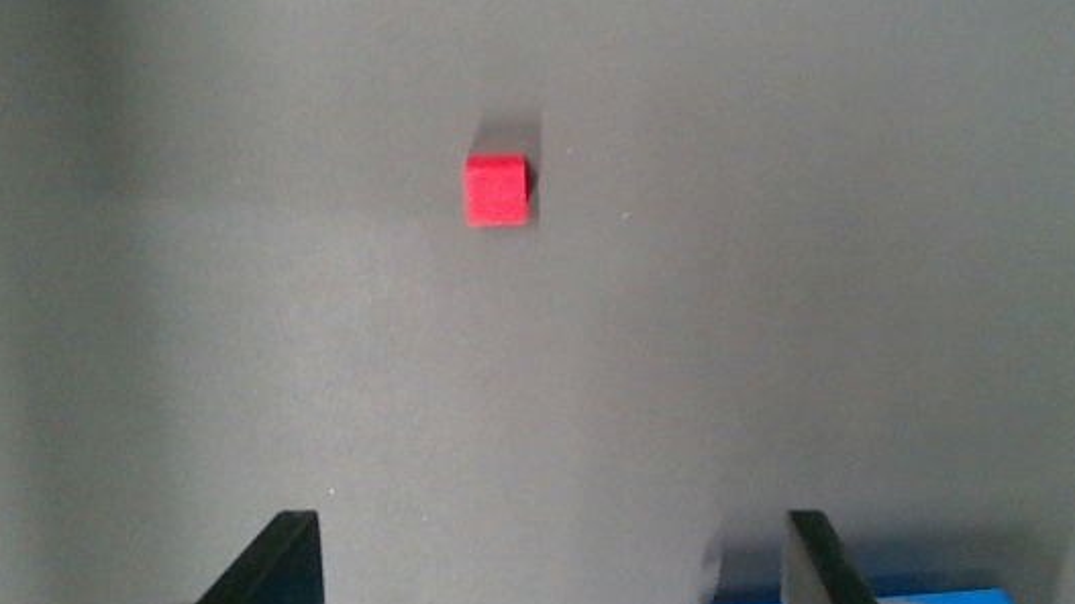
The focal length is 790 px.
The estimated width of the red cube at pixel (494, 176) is 4 centimeters.
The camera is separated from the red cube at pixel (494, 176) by 47 centimeters.
